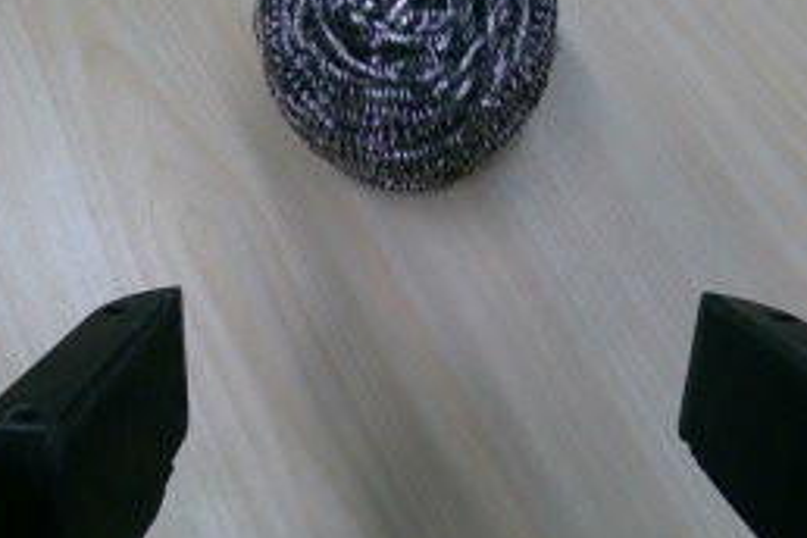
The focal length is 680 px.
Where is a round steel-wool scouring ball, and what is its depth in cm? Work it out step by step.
Position in the image: (408, 1)
Edges: (261, 45), (555, 45)
Apparent span = 555 - 261 = 294 px
Physical span ≈ 5.8 cm
Distance = focal length · physical span / apparent span = 680 · 5.8 / 294 = 13.4 cm
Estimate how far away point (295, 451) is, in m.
0.152
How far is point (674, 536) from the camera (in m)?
0.147
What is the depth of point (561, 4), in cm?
16.7
